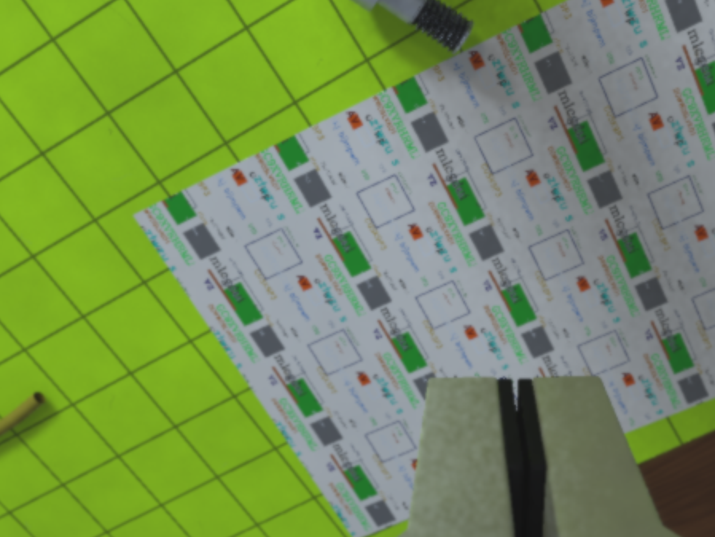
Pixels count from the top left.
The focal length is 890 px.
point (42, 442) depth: 472 millimeters.
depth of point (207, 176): 403 millimeters.
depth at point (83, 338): 444 millimeters.
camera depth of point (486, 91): 376 millimeters.
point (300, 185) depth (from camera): 401 millimeters.
